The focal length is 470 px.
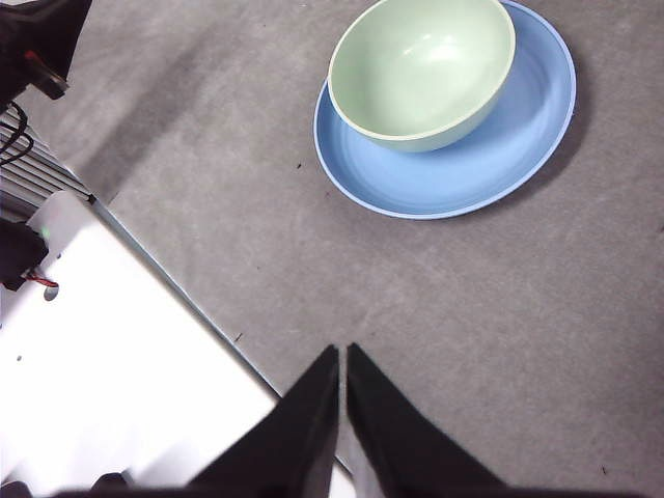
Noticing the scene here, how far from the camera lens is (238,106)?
1.536 feet

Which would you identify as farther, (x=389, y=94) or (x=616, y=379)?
(x=389, y=94)

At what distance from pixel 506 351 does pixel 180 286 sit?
27.8 centimetres

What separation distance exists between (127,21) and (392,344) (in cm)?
52.2

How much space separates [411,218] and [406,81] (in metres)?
0.132

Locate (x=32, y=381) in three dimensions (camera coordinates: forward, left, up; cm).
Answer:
(44.2, 29.0, -12.6)

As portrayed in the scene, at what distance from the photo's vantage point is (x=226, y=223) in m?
0.425

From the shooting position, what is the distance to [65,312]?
0.456m

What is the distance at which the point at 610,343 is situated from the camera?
0.289m

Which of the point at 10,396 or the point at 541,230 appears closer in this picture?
the point at 541,230

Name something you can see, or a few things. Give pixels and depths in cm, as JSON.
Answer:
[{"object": "plate", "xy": [498, 156], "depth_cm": 35.6}, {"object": "bowl", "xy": [422, 67], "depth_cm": 39.9}]

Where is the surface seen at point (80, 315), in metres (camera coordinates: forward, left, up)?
(0.448, 0.247, -0.065)

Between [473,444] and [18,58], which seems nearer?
[473,444]

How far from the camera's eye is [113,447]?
0.387 meters

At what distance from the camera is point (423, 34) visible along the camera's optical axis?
0.392 meters

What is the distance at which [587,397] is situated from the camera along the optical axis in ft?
0.932

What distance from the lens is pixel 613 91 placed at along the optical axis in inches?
13.52

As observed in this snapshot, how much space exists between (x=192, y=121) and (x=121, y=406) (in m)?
0.279
